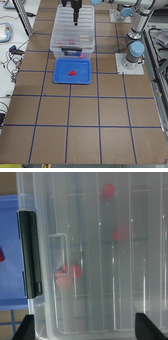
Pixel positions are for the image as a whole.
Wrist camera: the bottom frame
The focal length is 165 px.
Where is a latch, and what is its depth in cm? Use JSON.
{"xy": [29, 254], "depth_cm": 32.1}
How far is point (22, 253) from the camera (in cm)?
32.3
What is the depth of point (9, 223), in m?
0.489
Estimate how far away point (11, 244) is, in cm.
49.7
